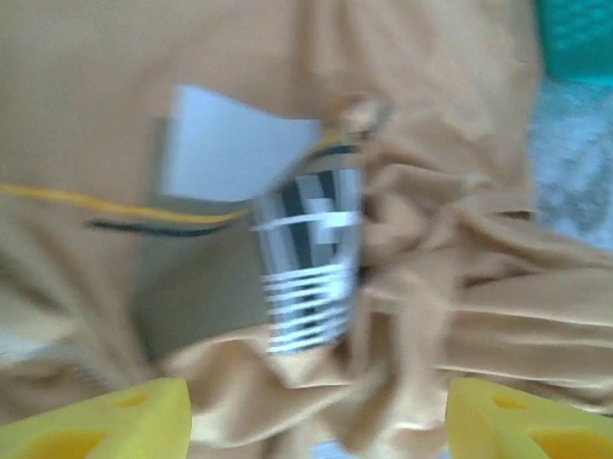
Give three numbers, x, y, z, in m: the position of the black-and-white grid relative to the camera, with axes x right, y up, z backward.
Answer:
(-0.001, 0.002, -0.148)
